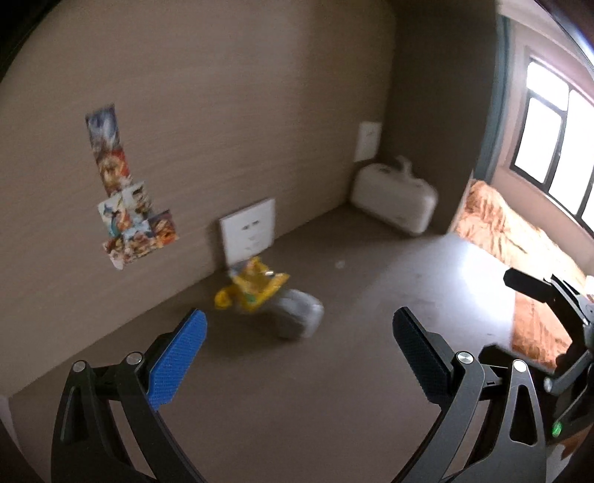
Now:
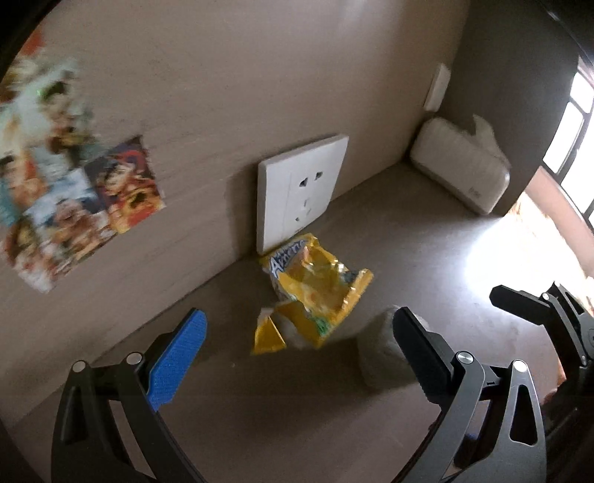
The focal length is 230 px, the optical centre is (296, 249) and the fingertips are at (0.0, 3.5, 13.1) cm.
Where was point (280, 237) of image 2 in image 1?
[239, 258]
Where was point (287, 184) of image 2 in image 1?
[235, 229]
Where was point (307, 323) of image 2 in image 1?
[246, 300]
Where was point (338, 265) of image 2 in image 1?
[267, 272]
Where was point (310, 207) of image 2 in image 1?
[258, 241]
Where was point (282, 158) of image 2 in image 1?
[231, 216]
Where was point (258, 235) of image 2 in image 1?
[225, 257]
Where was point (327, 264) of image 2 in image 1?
[260, 271]
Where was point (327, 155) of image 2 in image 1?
[260, 211]
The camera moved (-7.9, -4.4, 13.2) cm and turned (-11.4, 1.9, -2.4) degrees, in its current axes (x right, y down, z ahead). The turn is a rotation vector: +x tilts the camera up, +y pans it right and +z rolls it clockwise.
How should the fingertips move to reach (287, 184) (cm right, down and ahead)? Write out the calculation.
Same point in image 1: (235, 229)
Lens distortion: small
Corrected for the turn = (235, 229) rotated by (11.4, -1.9, 2.4) degrees = (226, 178)
Disparity in x = 226 − 287 = -61 px
Pixels from centre = 226 − 296 = -70 px
Depth = (focal length × move right − pixels from centre × move ahead) ÷ disparity = (230 × (-7.9) − (-70) × 13.2) ÷ (-61) = (-1817 − (-924)) ÷ (-61) = -893 ÷ (-61) = 14.6 cm
Right of the camera = (x − centre x) × depth ÷ focal length = (287 − 296) × 14.6 ÷ 230 = -0.6 cm
Down from the camera = (y − centre y) × depth ÷ focal length = (184 − 249) × 14.6 ÷ 230 = -4.1 cm
From the fingertips = (right, down, depth) − fingertips = (-0.6, -4.1, 14.6) − (0.0, 3.5, 13.1) = (-0.6, -7.6, 1.5) cm
Is that point where the fingertips would close? no
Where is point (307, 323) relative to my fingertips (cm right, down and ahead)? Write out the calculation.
Same point in image 1: (246, 300)
Lens distortion: small
Corrected for the turn = (246, 300) rotated by (11.4, -1.9, 2.4) degrees = (238, 251)
Disparity in y = 251 − 323 = -72 px
Pixels from centre = 251 − 249 = 2 px
Depth = (focal length × move down − pixels from centre × move ahead) ÷ disparity = (230 × (-4.4) − 2 × 13.2) ÷ (-72) = (-1012 − 26.4) ÷ (-72) = -1038.4 ÷ (-72) = 14.4 cm
Right of the camera ≈ 0.7 cm
Down from the camera ≈ 4.8 cm
From the fingertips = (right, down, depth) − fingertips = (0.7, 4.8, 14.4) − (0.0, 3.5, 13.1) = (0.7, 1.3, 1.3) cm
Is that point where the fingertips would close? maybe
